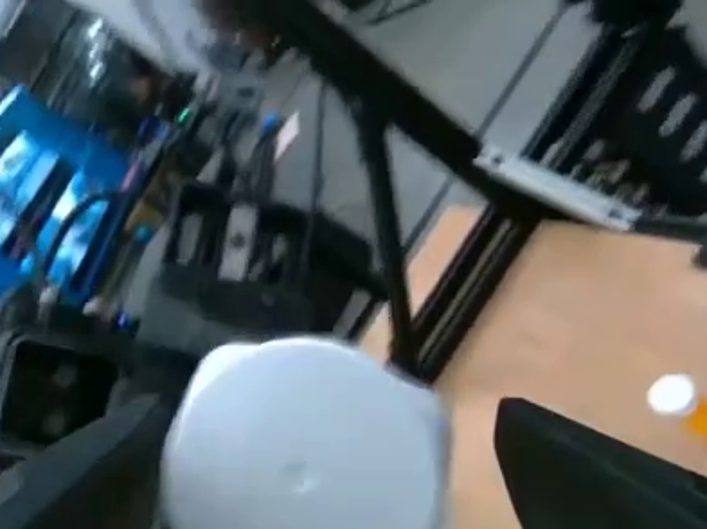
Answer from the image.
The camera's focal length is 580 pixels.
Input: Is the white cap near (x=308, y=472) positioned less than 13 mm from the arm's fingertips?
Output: nope
